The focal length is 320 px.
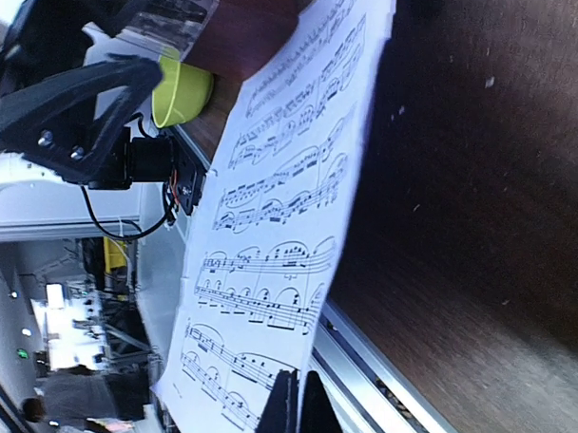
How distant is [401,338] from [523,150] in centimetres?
11.5

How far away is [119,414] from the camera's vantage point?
191.6 centimetres

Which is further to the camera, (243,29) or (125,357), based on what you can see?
(125,357)

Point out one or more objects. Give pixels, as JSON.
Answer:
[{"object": "sheet", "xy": [271, 223]}]

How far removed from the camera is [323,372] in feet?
0.706

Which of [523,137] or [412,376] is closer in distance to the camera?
[523,137]

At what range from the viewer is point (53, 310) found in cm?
321.2

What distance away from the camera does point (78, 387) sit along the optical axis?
5.968ft

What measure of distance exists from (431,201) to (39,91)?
0.185m

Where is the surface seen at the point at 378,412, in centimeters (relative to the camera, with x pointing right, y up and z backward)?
(5.6, -12.5, -17.4)

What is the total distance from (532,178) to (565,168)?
0.015 metres

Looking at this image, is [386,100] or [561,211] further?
[386,100]

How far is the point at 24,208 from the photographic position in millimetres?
513

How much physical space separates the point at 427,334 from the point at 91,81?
195 millimetres

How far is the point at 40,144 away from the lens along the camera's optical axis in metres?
0.115

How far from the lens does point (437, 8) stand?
0.424ft

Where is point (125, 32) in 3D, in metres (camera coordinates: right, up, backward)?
(-0.133, 0.147, -0.207)

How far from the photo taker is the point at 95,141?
0.138 metres
